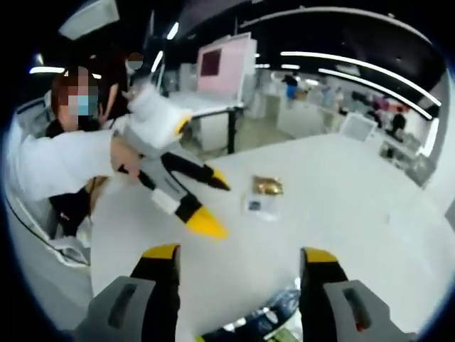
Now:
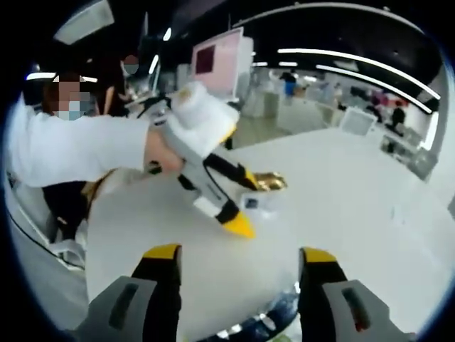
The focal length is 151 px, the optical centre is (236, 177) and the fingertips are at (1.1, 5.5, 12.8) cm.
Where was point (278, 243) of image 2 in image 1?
[279, 243]
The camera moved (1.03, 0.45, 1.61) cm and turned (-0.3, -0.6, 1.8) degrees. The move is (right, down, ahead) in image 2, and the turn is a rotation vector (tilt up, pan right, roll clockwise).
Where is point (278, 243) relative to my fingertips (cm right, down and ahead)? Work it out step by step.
Same point in image 1: (279, 243)
Lens distortion: small
With the camera's turn undone = (279, 243) rotated by (0.3, 0.6, -1.8) degrees = (283, 241)
Disparity in x = 283 - 278 = 5 px, too small to triangulate
Estimated depth ≈ 19.6 cm
Right of the camera ≈ 5.9 cm
Down from the camera ≈ 9.4 cm
From the fingertips = (right, down, depth) - fingertips = (5.9, 9.4, 19.6) - (1.1, 5.5, 12.8) = (4.8, 3.9, 6.8) cm
Would closing now pinch that exact spot? no
